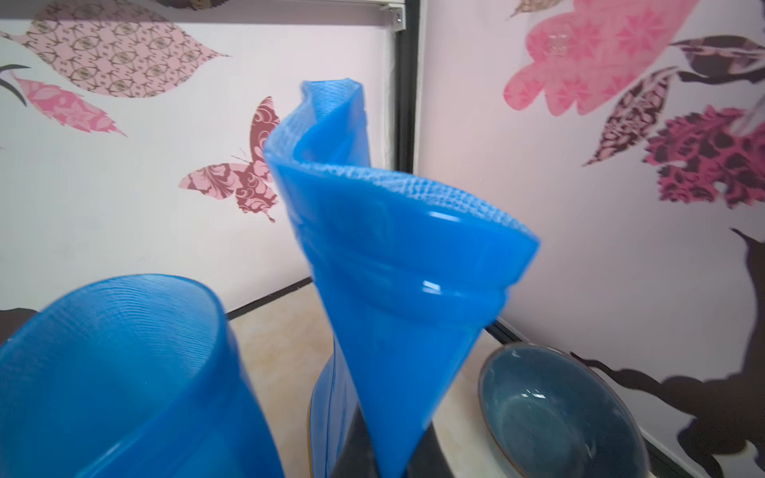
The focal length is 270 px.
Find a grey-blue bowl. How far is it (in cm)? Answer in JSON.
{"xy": [559, 420], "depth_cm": 30.4}
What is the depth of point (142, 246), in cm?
38.2
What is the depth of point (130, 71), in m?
0.316
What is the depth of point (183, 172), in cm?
38.1
